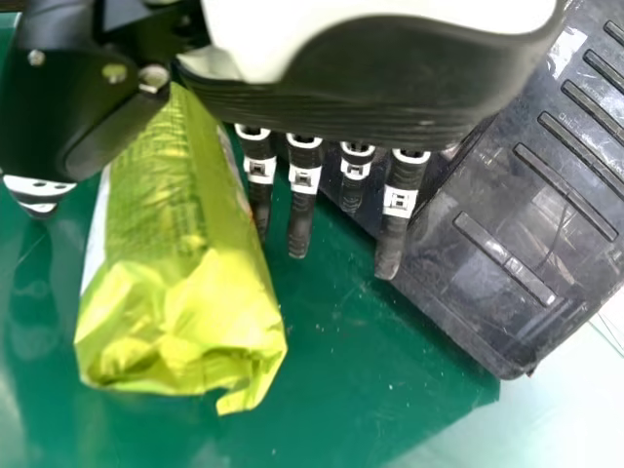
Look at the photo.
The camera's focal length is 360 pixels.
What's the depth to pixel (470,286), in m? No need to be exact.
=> 0.19 meters
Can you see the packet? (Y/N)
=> Y
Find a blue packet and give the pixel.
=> I'd need a view that shows the blue packet, and this one doesn't.
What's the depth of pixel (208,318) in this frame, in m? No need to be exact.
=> 0.09 meters
